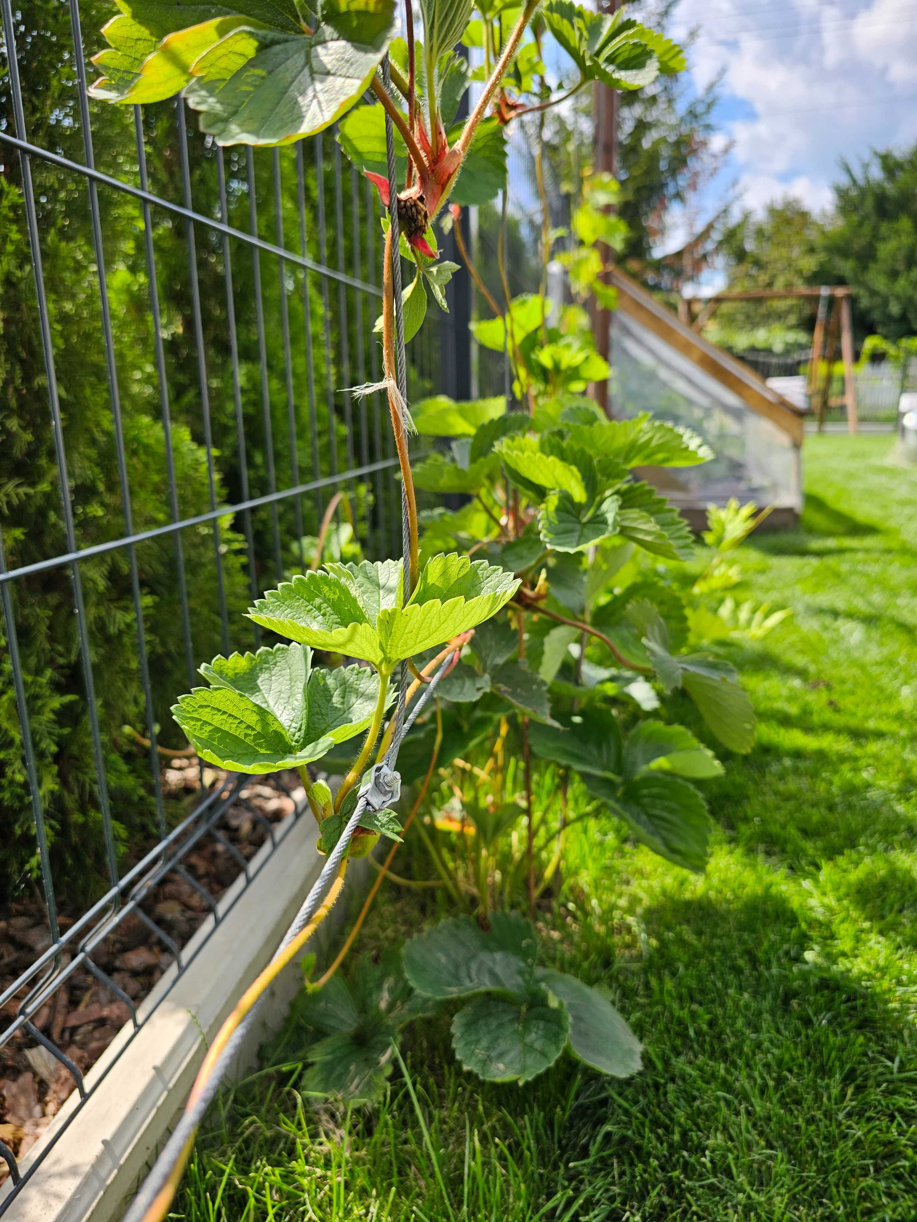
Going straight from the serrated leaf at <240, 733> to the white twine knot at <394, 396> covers fifteen centimetres.
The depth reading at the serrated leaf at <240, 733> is forty-four centimetres.
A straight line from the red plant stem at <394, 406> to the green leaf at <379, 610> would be eight centimetres long.
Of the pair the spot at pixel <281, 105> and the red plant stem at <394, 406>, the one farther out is the red plant stem at <394, 406>.
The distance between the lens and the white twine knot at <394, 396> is forty centimetres.
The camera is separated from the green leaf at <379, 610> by forty-four centimetres.
